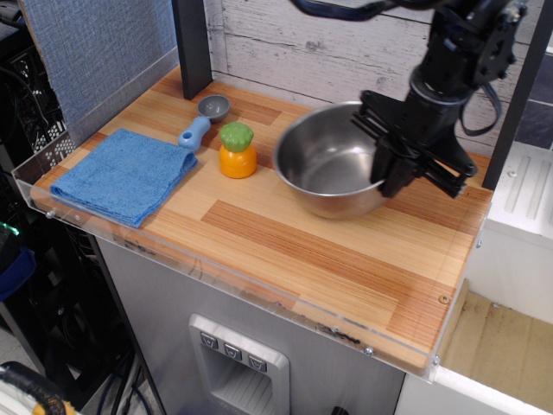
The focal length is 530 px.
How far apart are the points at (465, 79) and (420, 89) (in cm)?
2.8
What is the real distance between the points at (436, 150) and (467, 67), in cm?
7.0
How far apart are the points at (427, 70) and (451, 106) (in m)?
0.03
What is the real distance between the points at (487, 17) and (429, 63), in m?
0.06
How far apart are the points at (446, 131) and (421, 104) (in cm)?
4.3
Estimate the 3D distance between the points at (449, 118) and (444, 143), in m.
0.02
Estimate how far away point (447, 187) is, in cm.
38.7
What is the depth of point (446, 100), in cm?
33.8
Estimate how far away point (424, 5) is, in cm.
23.8
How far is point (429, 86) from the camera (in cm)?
34.3
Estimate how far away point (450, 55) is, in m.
0.32
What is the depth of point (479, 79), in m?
0.33
